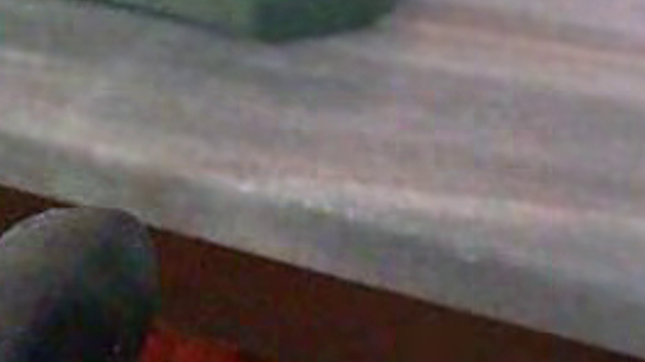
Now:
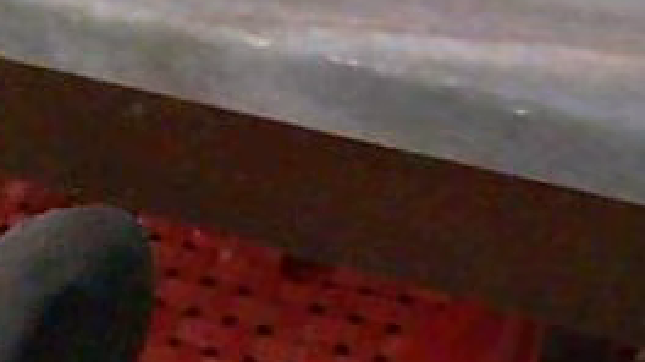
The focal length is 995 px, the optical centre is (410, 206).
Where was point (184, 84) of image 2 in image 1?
[171, 218]
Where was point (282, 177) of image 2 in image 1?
[255, 299]
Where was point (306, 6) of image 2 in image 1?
[284, 153]
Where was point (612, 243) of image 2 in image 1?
out of view
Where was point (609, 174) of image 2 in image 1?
[548, 313]
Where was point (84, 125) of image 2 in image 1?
hidden
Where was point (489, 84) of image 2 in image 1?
[445, 232]
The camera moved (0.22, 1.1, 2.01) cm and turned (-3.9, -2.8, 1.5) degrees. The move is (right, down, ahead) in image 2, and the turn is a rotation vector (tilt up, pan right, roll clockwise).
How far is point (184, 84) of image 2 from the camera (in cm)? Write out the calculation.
In image 1: (171, 218)
Lens distortion: small
Without the rotation = (171, 218) rotated by (3.9, 2.8, -1.5) degrees = (221, 156)
Shift in y = 156 - 84 = 72 px
Pixels from centre = 156 - 206 = -50 px
Depth = (focal length * move down - pixels from centre * move ahead) / shift = (995 * 1.1 - (-50) * 2.01) / 72 = (1094.5 - (-100.5)) / 72 = 1195 / 72 = 16.6 cm
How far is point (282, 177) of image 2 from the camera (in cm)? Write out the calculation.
In image 1: (255, 299)
Lens distortion: small
Without the rotation = (255, 299) rotated by (3.9, 2.8, -1.5) degrees = (307, 234)
Shift in y = 234 - 177 = 57 px
Pixels from centre = 234 - 206 = 28 px
Depth = (focal length * move down - pixels from centre * move ahead) / shift = (995 * 1.1 - 28 * 2.01) / 57 = (1094.5 - 56.28) / 57 = 1038.22 / 57 = 18.2 cm
